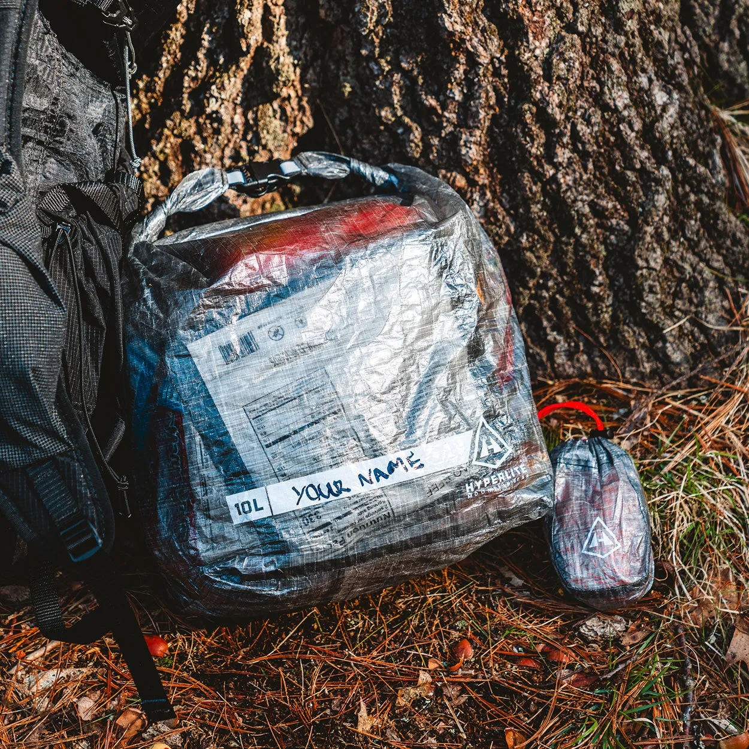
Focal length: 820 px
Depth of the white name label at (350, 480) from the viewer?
554 millimeters.

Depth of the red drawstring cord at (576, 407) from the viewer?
693 millimeters.

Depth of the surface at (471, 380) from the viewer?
590 millimeters.

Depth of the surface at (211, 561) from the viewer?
551 millimeters.

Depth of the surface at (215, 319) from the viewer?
558 millimeters.

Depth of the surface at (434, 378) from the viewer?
579 millimeters.

